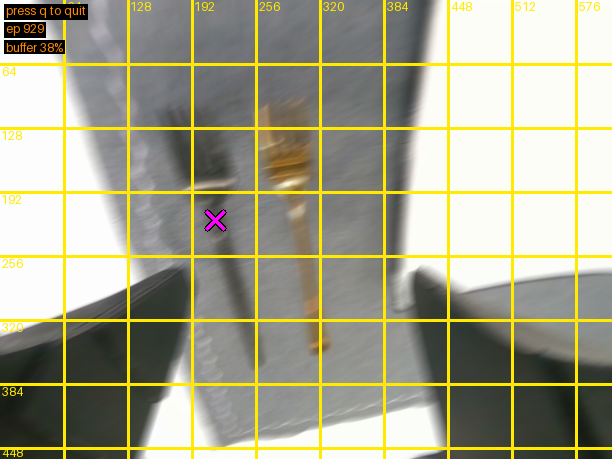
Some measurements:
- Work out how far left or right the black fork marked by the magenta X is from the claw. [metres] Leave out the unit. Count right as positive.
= -0.051
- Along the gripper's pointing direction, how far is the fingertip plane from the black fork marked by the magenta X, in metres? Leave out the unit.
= 0.059
